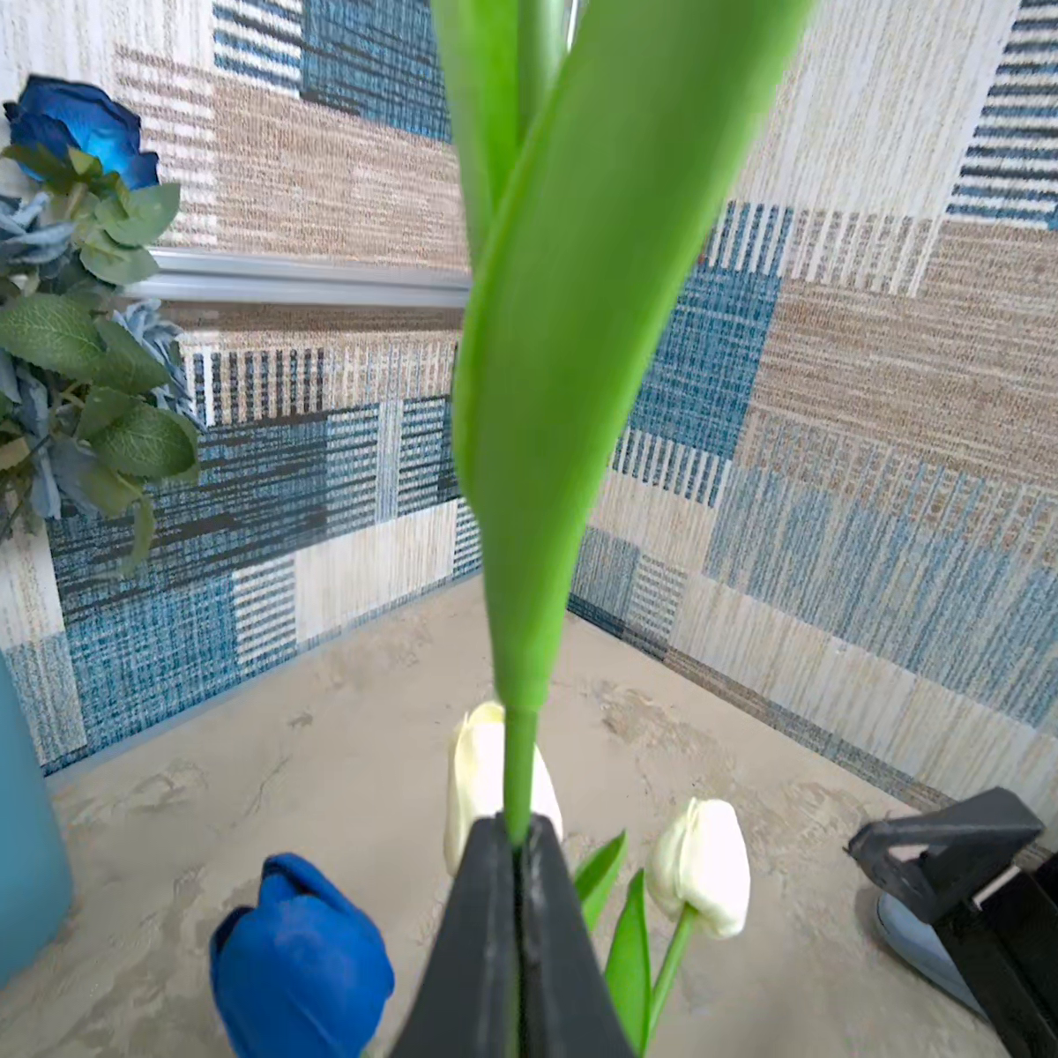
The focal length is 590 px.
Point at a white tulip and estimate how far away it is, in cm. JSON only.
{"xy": [698, 861], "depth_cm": 21.3}
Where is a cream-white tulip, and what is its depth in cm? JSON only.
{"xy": [475, 755], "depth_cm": 15.7}
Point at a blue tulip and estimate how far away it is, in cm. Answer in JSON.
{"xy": [299, 964], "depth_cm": 12.9}
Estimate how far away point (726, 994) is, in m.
0.414
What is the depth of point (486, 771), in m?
0.156
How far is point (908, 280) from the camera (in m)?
0.551
